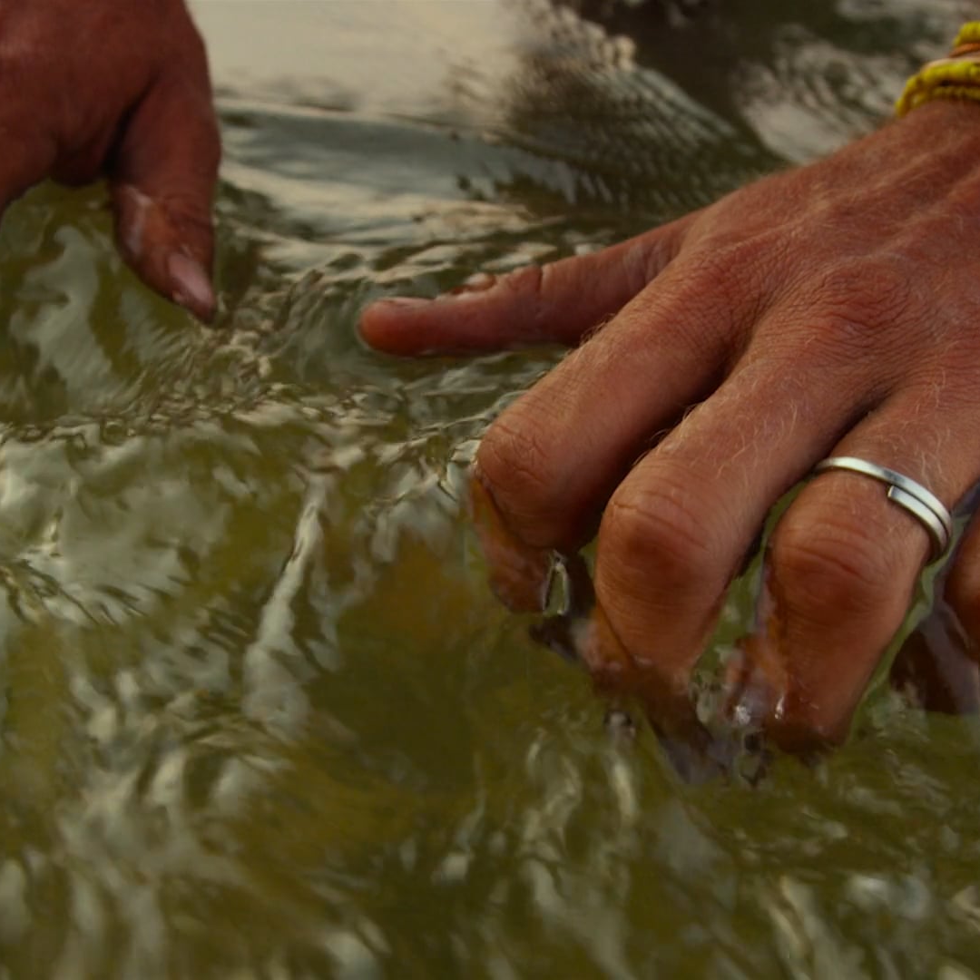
What is the maximum extent of the silver ring?
Answer: 0.021 metres
